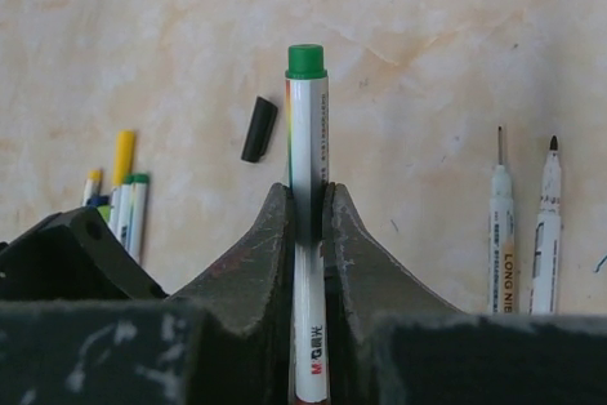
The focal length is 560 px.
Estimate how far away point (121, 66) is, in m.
0.452
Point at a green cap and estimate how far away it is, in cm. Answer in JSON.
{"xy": [304, 54], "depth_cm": 13.4}
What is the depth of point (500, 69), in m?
0.281
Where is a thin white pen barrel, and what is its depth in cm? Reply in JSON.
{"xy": [308, 90], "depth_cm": 13.4}
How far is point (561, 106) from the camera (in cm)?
26.2
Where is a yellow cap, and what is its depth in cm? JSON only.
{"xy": [126, 138], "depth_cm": 41.9}
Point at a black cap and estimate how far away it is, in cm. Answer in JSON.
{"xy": [263, 116], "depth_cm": 34.8}
